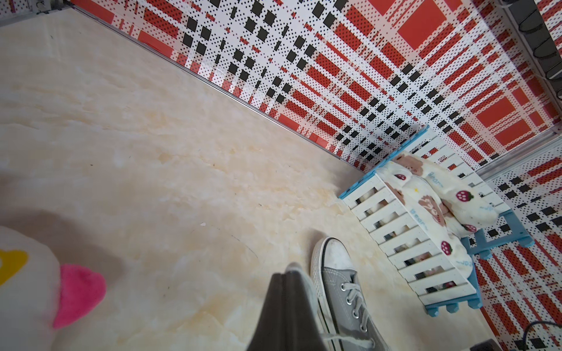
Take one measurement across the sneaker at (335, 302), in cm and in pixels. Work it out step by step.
Physical span ≈ 6.7 cm
Opposite edges: (318, 310), (361, 292)
Span in the image = sqrt((361 - 318)^2 + (310 - 292)^2) = 47 px
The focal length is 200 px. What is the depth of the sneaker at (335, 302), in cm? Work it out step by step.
Depth = focal length * physical span / span in the image = 200 * 6.7 / 47 = 28.5 cm
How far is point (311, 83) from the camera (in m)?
0.522
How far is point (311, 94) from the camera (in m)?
0.544
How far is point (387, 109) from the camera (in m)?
0.569
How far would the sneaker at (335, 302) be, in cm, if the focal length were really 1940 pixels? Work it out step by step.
Depth = focal length * physical span / span in the image = 1940 * 6.7 / 47 = 276.6 cm
